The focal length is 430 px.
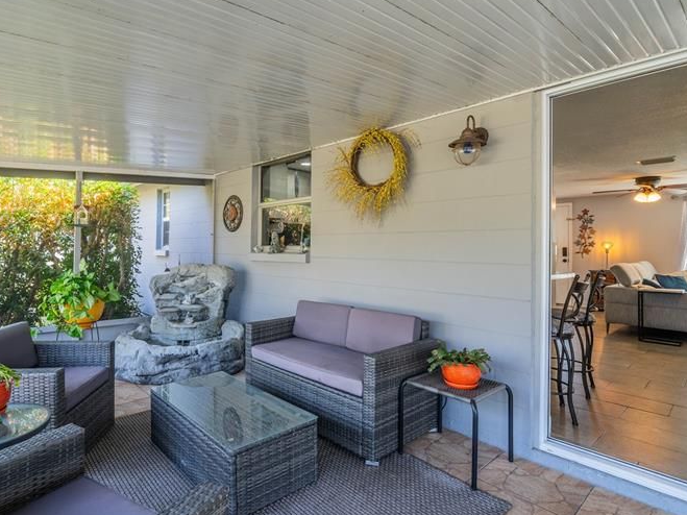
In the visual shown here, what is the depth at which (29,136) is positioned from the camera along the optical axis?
12.0 ft

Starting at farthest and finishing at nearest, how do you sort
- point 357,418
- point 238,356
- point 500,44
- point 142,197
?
1. point 142,197
2. point 238,356
3. point 357,418
4. point 500,44

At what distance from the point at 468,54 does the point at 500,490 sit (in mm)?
2468

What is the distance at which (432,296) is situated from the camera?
3.57 meters

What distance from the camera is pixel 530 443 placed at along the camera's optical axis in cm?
308

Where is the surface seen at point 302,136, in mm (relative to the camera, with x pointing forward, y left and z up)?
(4052, 408, 1157)

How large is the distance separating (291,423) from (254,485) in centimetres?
38

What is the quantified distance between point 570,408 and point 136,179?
553 cm

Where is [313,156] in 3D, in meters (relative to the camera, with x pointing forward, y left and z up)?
(4.58, 0.35, 1.08)

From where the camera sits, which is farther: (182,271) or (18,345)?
(182,271)

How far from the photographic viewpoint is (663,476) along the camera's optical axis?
8.94 ft

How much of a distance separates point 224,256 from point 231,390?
314 cm

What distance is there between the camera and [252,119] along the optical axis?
348cm

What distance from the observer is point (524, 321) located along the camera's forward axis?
3.08 metres

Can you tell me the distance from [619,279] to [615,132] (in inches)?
144

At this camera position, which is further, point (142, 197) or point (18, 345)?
point (142, 197)

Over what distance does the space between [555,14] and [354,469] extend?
2.69 m

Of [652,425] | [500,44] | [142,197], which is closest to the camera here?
[500,44]

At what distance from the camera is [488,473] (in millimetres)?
2867

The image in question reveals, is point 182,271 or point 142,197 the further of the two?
point 142,197

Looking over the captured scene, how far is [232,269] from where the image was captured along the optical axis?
546 centimetres

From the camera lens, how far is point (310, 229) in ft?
15.5

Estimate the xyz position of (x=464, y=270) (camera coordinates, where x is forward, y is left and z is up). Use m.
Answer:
(3.38, -0.88, -0.09)
